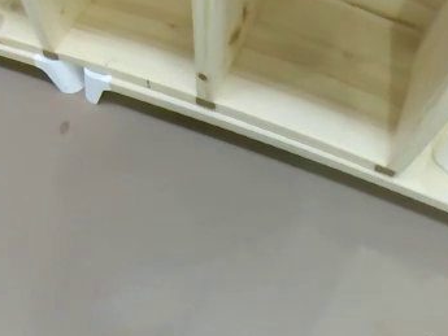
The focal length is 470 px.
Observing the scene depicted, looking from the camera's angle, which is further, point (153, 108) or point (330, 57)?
point (153, 108)

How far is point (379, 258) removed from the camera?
18.36 inches

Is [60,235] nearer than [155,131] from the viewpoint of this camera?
Yes

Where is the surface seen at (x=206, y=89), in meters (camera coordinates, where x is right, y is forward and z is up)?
(-0.017, 0.449, 0.076)

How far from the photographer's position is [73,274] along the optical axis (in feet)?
1.493

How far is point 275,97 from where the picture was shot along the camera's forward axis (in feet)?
1.524

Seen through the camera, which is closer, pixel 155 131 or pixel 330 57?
pixel 330 57

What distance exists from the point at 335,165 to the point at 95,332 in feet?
0.964

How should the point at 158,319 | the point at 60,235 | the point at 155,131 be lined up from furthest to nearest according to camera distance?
the point at 155,131 > the point at 60,235 > the point at 158,319

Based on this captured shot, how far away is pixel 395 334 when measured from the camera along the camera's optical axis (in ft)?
1.421

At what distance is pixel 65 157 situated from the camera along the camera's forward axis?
20.07 inches

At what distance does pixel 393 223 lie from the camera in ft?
1.584

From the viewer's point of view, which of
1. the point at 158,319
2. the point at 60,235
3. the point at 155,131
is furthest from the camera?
the point at 155,131

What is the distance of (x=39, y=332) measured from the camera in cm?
42.9

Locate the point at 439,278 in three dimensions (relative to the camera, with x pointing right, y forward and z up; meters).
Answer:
(0.231, 0.458, -0.116)

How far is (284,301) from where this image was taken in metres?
0.448

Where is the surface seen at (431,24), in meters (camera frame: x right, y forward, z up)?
(0.219, 0.460, 0.163)

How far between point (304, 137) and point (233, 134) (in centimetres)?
9.7

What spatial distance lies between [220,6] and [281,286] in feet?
0.887

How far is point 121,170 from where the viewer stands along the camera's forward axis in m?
0.504

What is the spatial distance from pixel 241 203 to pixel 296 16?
0.219m

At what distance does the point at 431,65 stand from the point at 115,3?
0.349 m

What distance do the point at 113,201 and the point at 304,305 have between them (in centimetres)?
22.5
